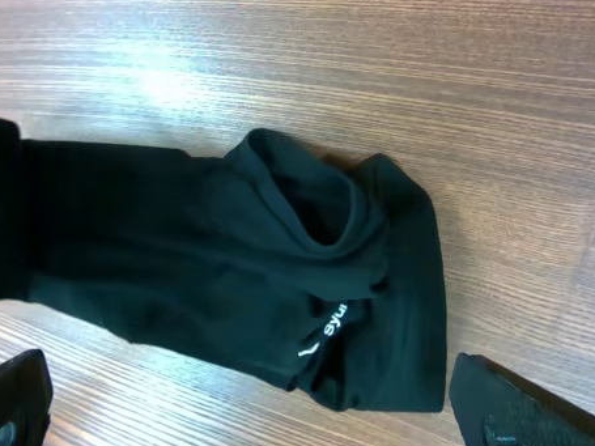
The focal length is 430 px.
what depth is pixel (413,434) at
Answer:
The depth of pixel (413,434) is 0.335 meters.
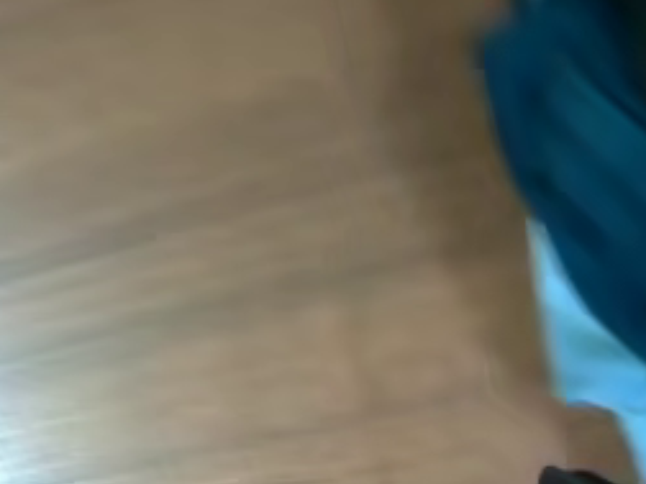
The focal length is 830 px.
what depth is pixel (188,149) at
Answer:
The depth of pixel (188,149) is 0.390 meters.
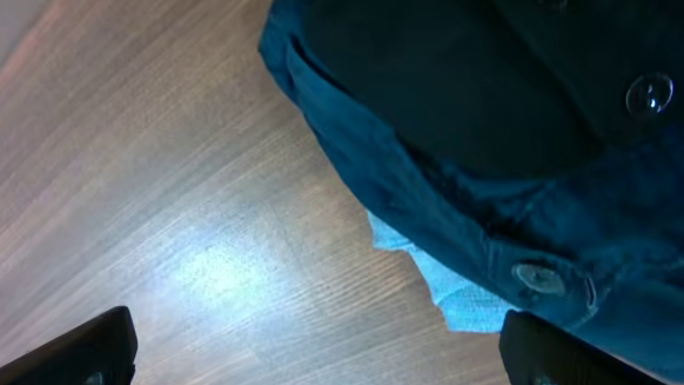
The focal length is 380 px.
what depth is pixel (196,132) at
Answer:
The depth of pixel (196,132) is 0.305 meters.
